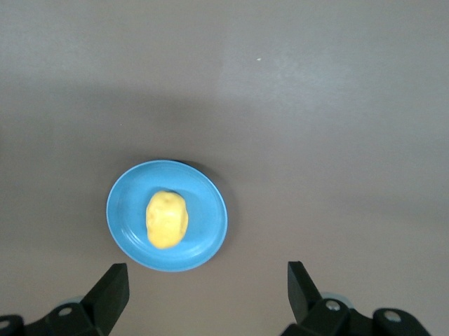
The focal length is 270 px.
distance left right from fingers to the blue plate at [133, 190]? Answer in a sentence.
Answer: The horizontal offset in the image from the tool tip to the blue plate is 13.8cm left.
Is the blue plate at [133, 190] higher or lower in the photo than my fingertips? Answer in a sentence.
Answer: The blue plate at [133, 190] is higher in the photo.
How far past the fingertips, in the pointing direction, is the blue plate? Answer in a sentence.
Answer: The blue plate lies ahead of the gripper tips, along the gripper axis, by 28.3cm.
